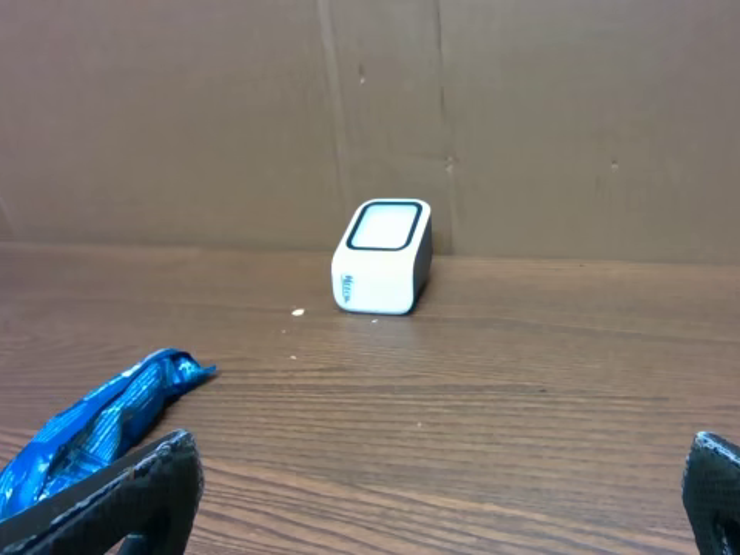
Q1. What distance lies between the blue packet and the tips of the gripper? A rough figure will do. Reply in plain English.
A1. Approximately 0.35 m.

